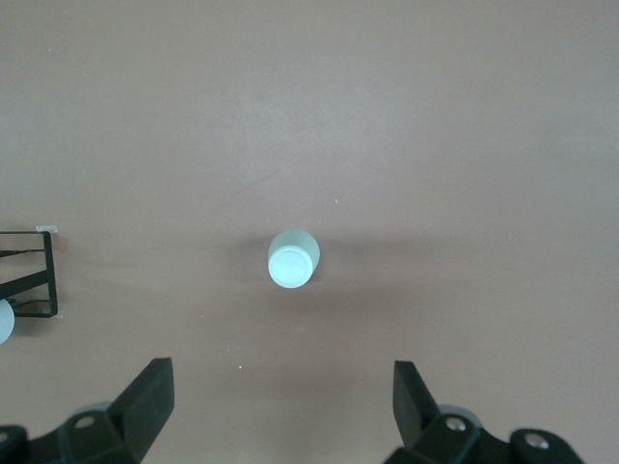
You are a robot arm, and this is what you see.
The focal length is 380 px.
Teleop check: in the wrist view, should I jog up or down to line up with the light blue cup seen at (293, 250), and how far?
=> Up by 0.2 cm
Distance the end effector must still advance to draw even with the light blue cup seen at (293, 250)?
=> 30.9 cm
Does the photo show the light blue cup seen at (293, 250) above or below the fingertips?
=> Above
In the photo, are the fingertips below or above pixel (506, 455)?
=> Above
